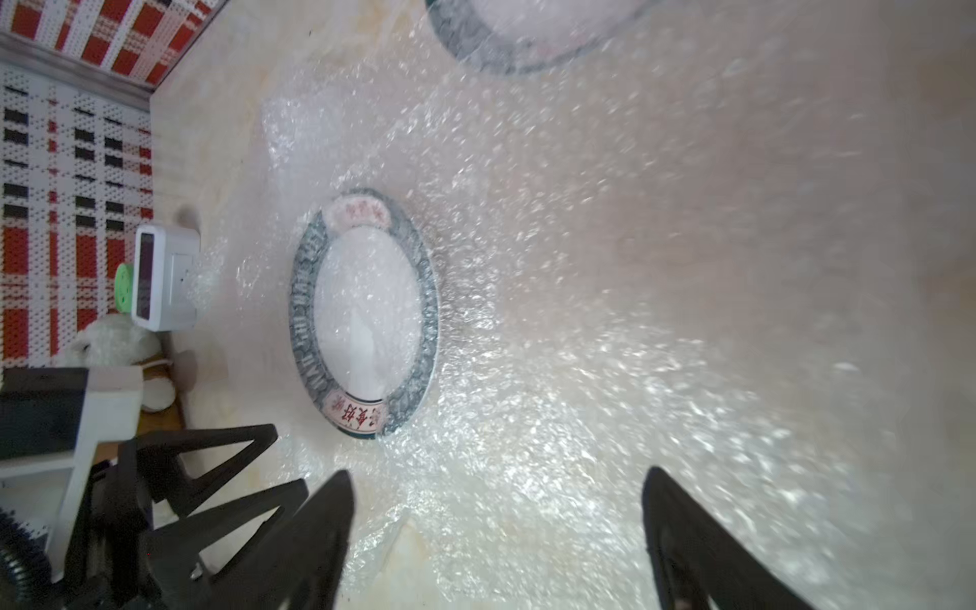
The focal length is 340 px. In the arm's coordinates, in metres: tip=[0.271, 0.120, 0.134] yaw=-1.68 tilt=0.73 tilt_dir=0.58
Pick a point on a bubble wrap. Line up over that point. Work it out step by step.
Bubble wrap: at (581, 317)
Spot straight below the gripper: (594, 410)
Error right in the picture ≈ -0.005 m
Error up in the picture ≈ 0.050 m
Picture right, in the arm's axes = (cos(yaw), sin(yaw)) = (cos(-1.68), sin(-1.68)) = (-0.109, -0.994)
Picture up, in the arm's axes = (-sin(yaw), cos(yaw)) = (0.994, -0.109)
Move = error right · picture right + error up · picture up = -0.005 · (-0.109, -0.994) + 0.050 · (0.994, -0.109) = (0.050, 0.000) m
Target = tip + move = (0.271, 0.120) + (0.050, 0.000) = (0.321, 0.120) m
Distance to move = √(0.050² + 0.000²) = 0.050 m
Lined up before moving (within 0.02 m)? 0.050 ≥ 0.02, so no
